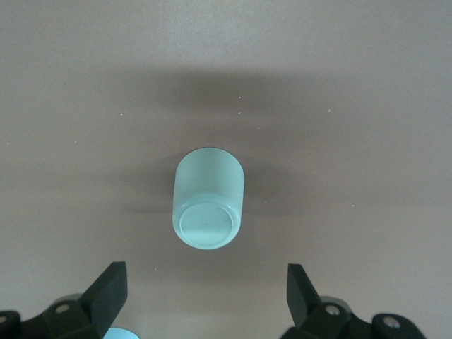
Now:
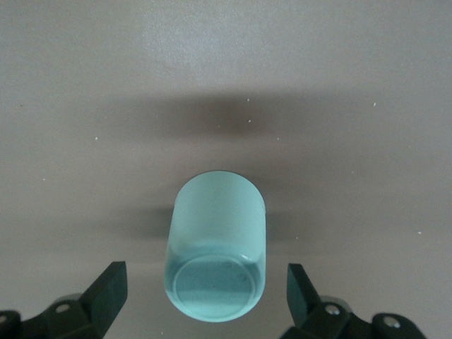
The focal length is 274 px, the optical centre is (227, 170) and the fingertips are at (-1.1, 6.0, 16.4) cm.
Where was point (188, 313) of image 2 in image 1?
[187, 242]
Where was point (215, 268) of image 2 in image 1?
[208, 211]
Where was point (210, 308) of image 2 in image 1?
[203, 238]
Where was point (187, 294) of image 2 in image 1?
[188, 228]
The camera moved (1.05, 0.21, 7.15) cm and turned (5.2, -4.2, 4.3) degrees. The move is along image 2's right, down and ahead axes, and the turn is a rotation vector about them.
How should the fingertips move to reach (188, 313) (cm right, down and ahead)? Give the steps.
In image 1: (187, 242)
Lens distortion: small
Without the rotation = (187, 242) rotated by (-5.2, 4.2, -4.3) degrees = (213, 271)
Disparity in y = 271 - 313 = -42 px
Pixels from centre = 271 - 170 = 101 px
Depth = (focal length * move down - pixels from centre * move ahead) / disparity = (274 * 0.21 - 101 * 7.15) / (-42) = (57.54 - 722.15) / (-42) = -664.61 / (-42) = 15.8 cm
Right of the camera = (x - centre x) * depth / focal length = (188 - 227) * 15.8 / 274 = -2.2 cm
Down from the camera = (y - centre y) * depth / focal length = (313 - 170) * 15.8 / 274 = 8.2 cm
Offset = (right, down, depth) - fingertips = (-2.2, 8.2, 15.8) - (-1.1, 6.0, 16.4) = (-1.1, 2.2, -0.6) cm
Would closing now pinch that exact spot? no
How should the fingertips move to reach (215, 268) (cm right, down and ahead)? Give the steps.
In image 1: (208, 211)
Lens distortion: small
Without the rotation = (208, 211) rotated by (-5.2, 4.2, -4.3) degrees = (232, 237)
Disparity in y = 237 - 268 = -31 px
Pixels from centre = 237 - 170 = 67 px
Depth = (focal length * move down - pixels from centre * move ahead) / disparity = (274 * 0.21 - 67 * 7.15) / (-31) = (57.54 - 479.05) / (-31) = -421.51 / (-31) = 13.6 cm
Right of the camera = (x - centre x) * depth / focal length = (215 - 227) * 13.6 / 274 = -0.6 cm
Down from the camera = (y - centre y) * depth / focal length = (268 - 170) * 13.6 / 274 = 4.9 cm
Offset = (right, down, depth) - fingertips = (-0.6, 4.9, 13.6) - (-1.1, 6.0, 16.4) = (0.5, -1.1, -2.8) cm
Would closing now pinch that exact spot? maybe
